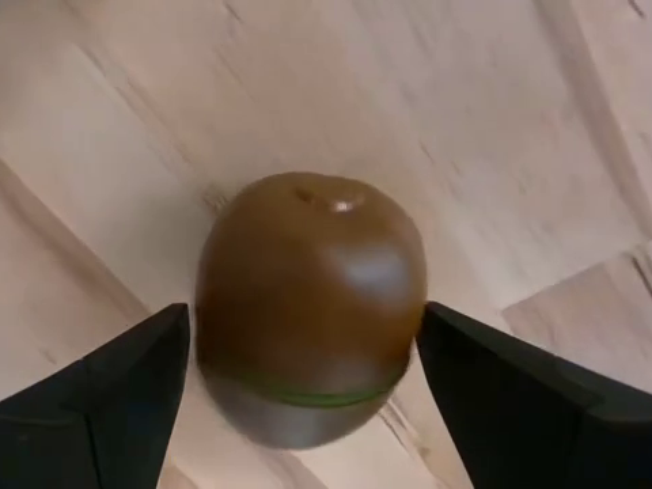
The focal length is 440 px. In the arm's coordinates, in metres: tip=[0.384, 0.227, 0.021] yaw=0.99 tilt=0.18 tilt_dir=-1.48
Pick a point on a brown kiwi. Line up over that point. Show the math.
Brown kiwi: pixel (309, 272)
Going straight down, the gripper lands at: (309, 319)
Error right in the picture ≈ -0.001 m
Error up in the picture ≈ 0.021 m
Picture right, in the arm's axes = (cos(yaw), sin(yaw)) = (cos(0.99), sin(0.99)) = (0.549, 0.836)
Picture up, in the arm's axes = (-sin(yaw), cos(yaw)) = (-0.836, 0.549)
Move = error right * picture right + error up * picture up = -0.001 * (0.549, 0.836) + 0.021 * (-0.836, 0.549) = (-0.018, 0.011) m
Target = tip + move = (0.384, 0.227) + (-0.018, 0.011) = (0.366, 0.238) m
Length of the move = sqrt((-0.018)^2 + 0.011^2) = 0.021 m
Lined up before the move (within 0.02 m)? 0.021 >= 0.02, so no
